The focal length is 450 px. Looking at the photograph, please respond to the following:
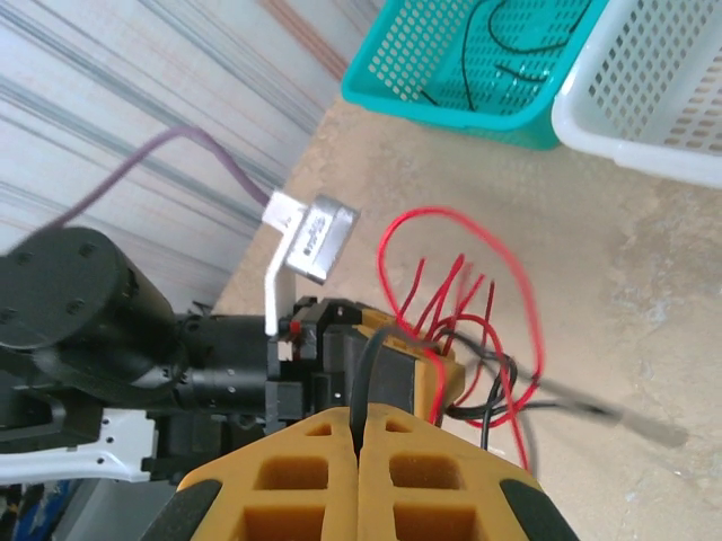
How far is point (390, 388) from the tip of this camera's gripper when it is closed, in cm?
11.7

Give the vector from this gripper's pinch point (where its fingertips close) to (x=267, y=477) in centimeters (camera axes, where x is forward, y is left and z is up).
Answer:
(-2.3, 1.5, 0.0)

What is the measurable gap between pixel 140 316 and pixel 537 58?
474 millimetres

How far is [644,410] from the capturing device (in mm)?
319

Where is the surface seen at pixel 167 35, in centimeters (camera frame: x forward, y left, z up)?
(59.2, 25.6, 31.2)

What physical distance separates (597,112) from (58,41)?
1.953 ft

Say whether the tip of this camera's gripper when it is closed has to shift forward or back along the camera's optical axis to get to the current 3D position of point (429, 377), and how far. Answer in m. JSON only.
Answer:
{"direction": "forward", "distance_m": 0.113}

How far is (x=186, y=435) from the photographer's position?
1.418 ft

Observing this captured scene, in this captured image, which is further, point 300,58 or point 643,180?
point 300,58

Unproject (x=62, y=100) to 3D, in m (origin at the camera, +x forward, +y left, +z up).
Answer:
(0.553, 0.371, 0.210)

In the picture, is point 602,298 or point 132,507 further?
point 132,507

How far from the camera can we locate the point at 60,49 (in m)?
0.53

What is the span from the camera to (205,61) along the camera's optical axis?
633 mm

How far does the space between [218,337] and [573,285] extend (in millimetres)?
297

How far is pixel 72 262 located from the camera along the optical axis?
185mm

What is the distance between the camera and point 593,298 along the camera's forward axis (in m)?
0.37

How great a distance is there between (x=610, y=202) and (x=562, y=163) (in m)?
0.06

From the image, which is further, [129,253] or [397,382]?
[129,253]

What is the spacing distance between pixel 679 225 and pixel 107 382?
40.1 cm

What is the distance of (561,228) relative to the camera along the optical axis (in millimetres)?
403

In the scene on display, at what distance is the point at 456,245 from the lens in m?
0.47

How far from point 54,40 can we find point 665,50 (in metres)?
0.64

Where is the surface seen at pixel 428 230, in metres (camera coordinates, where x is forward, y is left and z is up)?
(0.498, -0.078, 0.042)

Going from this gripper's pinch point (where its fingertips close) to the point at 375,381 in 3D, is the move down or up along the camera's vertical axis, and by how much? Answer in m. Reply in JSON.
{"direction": "down", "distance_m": 0.020}

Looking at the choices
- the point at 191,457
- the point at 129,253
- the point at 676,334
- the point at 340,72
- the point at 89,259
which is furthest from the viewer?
the point at 340,72

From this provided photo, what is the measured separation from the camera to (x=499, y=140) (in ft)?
1.51

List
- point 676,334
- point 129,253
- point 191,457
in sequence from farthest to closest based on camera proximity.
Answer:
point 129,253 > point 191,457 > point 676,334
